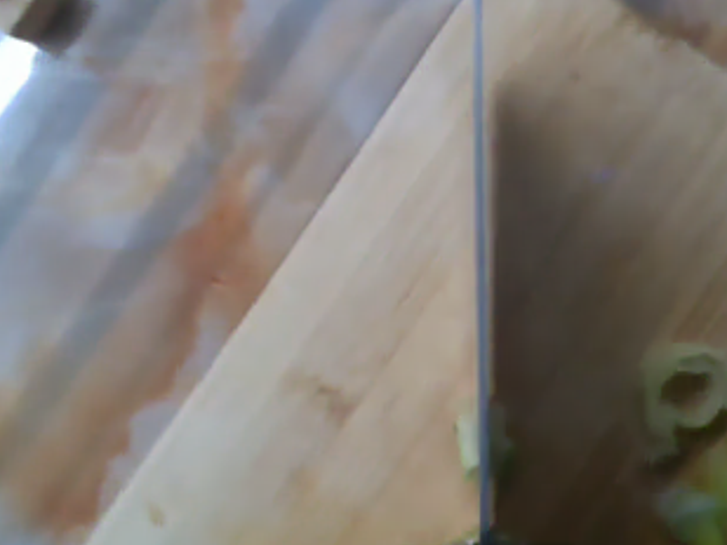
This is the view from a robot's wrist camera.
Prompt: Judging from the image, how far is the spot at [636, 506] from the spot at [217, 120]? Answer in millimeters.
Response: Straight line: 157 mm.

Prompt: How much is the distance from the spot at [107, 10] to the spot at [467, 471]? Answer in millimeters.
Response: About 166 mm.

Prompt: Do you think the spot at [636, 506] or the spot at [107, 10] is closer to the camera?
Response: Pretty sure it's the spot at [636, 506].

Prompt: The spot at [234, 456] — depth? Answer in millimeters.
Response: Depth: 288 mm.

